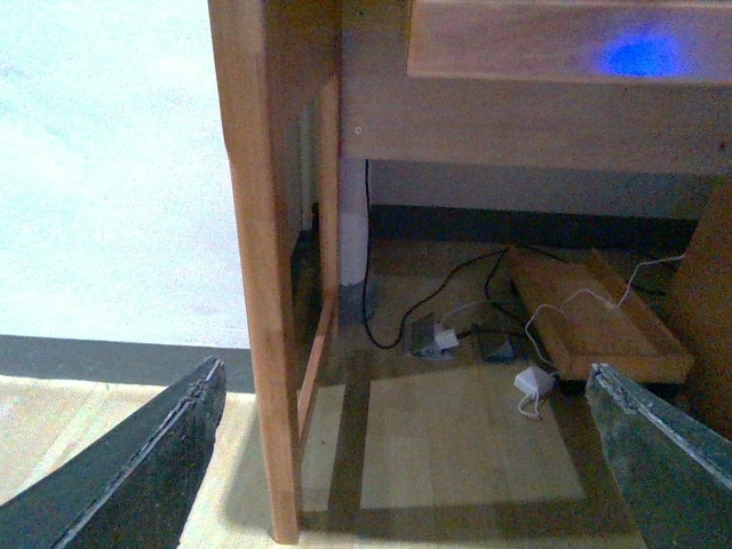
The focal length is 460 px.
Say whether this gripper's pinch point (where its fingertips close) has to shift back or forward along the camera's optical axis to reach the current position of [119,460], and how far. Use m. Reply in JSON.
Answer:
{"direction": "back", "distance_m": 0.033}

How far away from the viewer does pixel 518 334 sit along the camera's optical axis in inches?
41.69

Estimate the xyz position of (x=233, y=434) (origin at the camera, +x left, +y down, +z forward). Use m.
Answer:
(0.249, 0.290, 0.861)

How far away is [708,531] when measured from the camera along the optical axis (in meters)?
0.07

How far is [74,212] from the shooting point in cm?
69.5

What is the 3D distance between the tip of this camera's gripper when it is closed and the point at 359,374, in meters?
0.86

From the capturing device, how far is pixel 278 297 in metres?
0.42

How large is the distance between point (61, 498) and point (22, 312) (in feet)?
3.03

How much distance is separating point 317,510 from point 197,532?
185mm

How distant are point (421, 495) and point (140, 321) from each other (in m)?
0.56

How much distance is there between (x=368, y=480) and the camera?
743 millimetres

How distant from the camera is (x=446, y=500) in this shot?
2.343 ft

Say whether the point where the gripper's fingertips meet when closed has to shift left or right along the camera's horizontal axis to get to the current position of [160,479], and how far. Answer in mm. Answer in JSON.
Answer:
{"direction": "left", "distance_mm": 43}

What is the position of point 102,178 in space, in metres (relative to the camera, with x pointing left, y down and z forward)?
(0.386, -0.150, 0.665)

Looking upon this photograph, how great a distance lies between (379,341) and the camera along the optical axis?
1.01 m

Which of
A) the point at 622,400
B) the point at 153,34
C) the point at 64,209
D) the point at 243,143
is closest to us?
the point at 622,400

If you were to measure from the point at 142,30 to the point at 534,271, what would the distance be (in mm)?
843

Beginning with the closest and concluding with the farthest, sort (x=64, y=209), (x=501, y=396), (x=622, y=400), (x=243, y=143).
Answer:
(x=622, y=400), (x=243, y=143), (x=64, y=209), (x=501, y=396)

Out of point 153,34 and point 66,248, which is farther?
point 66,248

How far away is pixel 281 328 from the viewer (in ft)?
1.45

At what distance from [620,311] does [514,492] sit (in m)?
0.43

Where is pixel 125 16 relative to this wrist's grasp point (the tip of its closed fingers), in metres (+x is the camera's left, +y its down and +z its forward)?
(0.304, -0.346, 0.453)

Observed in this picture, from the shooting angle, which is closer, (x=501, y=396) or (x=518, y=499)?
(x=518, y=499)

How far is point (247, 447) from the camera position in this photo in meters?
0.83

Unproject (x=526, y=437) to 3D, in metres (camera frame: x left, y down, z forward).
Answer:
(-0.292, 0.283, 0.823)

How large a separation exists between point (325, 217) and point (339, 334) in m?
0.31
